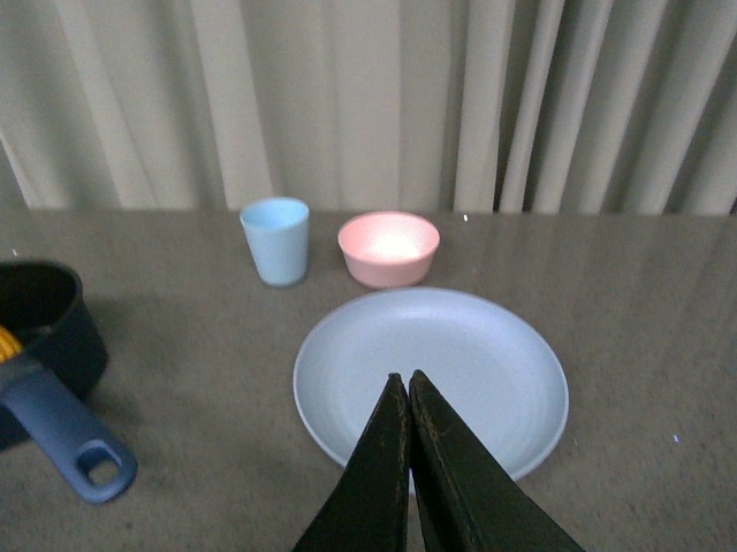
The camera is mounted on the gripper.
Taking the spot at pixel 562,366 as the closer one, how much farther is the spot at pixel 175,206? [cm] Approximately 30.2 centimeters
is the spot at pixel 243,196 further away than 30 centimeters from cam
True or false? True
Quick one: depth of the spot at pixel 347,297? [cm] Approximately 52.2 centimeters
